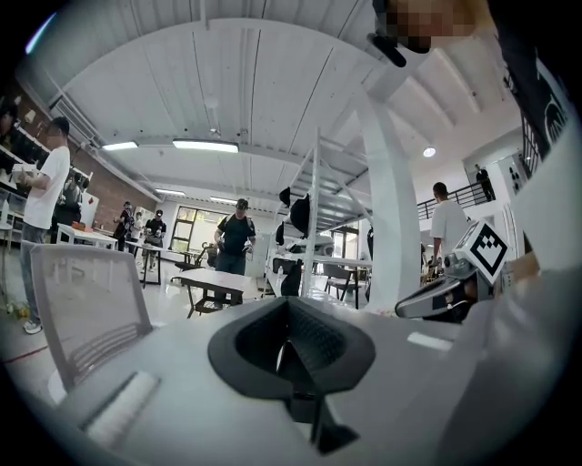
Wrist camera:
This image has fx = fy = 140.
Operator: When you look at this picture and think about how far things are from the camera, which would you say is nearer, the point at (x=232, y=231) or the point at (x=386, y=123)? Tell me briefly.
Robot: Looks like the point at (x=386, y=123).
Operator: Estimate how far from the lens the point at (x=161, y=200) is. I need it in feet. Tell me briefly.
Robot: The depth is 13.5 feet.
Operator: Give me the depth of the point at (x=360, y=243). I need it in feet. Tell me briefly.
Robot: Roughly 18.6 feet.
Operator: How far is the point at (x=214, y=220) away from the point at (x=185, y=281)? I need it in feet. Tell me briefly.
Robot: Looks like 13.0 feet.
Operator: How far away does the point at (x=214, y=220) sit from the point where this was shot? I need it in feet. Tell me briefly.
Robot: Estimated at 15.1 feet.
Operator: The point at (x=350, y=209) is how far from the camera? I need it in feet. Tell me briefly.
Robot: Looks like 3.6 feet.
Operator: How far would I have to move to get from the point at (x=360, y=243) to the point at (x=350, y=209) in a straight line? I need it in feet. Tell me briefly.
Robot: Approximately 17.5 feet.
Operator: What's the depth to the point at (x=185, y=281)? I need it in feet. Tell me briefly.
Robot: 3.6 feet from the camera.
